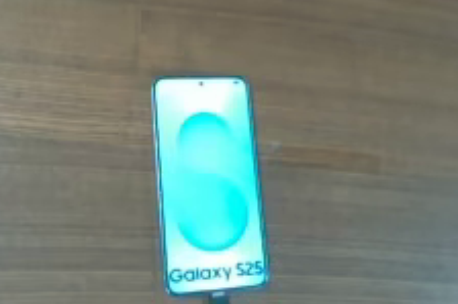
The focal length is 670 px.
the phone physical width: 7.0 centimeters
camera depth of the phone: 45.8 centimeters
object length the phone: 14.4 centimeters
